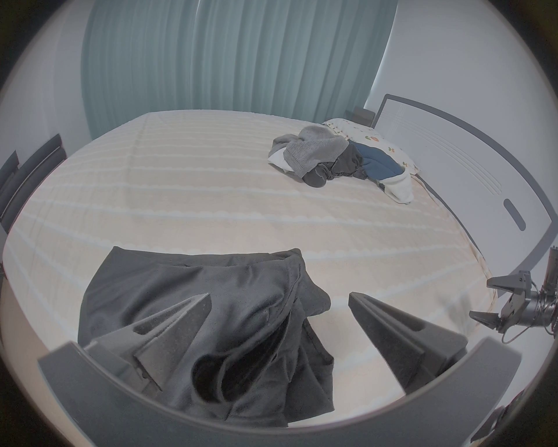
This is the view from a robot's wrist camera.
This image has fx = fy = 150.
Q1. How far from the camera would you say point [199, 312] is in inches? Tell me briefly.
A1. It's roughly 3.0 inches from the lens.

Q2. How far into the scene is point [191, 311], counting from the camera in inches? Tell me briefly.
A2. The camera is 2.7 inches from point [191, 311].

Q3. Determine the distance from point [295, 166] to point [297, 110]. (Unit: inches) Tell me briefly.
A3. It comes to 51.5 inches.

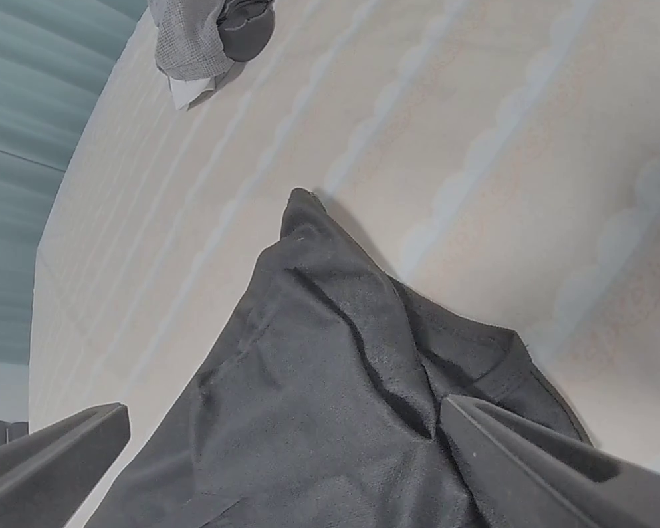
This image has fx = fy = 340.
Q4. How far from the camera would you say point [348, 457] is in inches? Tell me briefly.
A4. It's roughly 6.2 inches from the lens.

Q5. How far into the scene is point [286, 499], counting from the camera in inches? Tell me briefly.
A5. The camera is 6.9 inches from point [286, 499].

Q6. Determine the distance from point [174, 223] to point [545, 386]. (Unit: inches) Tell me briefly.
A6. It comes to 13.9 inches.

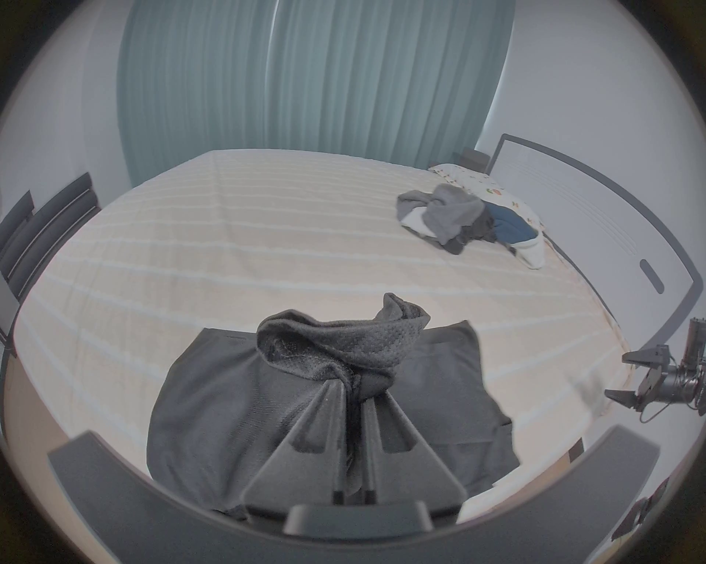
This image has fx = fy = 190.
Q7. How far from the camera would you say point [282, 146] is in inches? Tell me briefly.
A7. It's roughly 47.9 inches from the lens.

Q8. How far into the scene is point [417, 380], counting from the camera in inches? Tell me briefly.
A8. The camera is 7.2 inches from point [417, 380].

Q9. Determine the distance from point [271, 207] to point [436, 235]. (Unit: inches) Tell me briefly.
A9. It comes to 15.1 inches.

